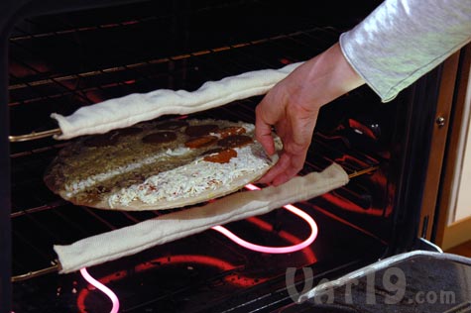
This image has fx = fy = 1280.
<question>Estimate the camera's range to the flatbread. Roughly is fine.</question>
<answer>161 centimetres.</answer>
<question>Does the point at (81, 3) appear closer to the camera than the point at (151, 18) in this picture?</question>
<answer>Yes.</answer>
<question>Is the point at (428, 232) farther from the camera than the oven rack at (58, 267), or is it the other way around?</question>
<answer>The point at (428, 232).</answer>
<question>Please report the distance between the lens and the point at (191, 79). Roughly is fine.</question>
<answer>184 centimetres.</answer>
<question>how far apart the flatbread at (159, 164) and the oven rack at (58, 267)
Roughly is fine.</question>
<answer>23 centimetres.</answer>
